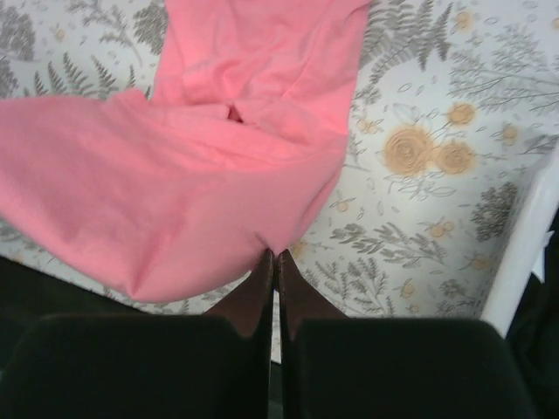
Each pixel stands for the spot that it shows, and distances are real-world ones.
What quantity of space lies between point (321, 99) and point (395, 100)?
0.068 meters

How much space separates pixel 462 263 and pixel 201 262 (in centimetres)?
25.9

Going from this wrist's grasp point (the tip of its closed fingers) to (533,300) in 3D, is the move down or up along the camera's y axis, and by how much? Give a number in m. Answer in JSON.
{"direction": "down", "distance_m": 0.049}

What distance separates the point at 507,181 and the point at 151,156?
30.2cm

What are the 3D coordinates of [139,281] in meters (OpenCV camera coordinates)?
(-0.065, 0.031, 0.158)

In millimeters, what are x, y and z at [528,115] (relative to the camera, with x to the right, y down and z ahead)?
(218, -86, 297)

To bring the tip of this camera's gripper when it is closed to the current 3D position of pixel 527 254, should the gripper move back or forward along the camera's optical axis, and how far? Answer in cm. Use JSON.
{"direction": "forward", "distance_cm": 6.0}

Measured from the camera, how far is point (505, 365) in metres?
0.031

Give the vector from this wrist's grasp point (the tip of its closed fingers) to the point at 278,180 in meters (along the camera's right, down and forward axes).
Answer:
(0.000, -0.043, 0.096)

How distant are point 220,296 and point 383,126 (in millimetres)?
227

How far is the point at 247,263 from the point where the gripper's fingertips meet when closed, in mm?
14

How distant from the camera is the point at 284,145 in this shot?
0.843ft

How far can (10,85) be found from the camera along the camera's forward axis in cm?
35.2

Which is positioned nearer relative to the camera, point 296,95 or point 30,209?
point 30,209

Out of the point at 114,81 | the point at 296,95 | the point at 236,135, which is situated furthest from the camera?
the point at 114,81

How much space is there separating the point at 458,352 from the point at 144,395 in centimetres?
2.8

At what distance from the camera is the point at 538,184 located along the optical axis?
0.206 metres

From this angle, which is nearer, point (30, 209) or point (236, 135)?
point (30, 209)

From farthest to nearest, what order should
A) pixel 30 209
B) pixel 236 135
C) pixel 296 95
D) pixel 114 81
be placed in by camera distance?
1. pixel 114 81
2. pixel 296 95
3. pixel 236 135
4. pixel 30 209

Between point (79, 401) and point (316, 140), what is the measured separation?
0.263 m

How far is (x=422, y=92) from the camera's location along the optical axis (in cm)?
30.6

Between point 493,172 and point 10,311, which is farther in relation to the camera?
point 10,311

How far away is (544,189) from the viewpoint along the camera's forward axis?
20.6 cm

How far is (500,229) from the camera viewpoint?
30.7cm

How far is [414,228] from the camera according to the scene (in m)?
0.316

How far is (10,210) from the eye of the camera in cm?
15.8

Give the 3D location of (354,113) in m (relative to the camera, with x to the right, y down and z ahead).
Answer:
(0.068, -0.092, 0.314)
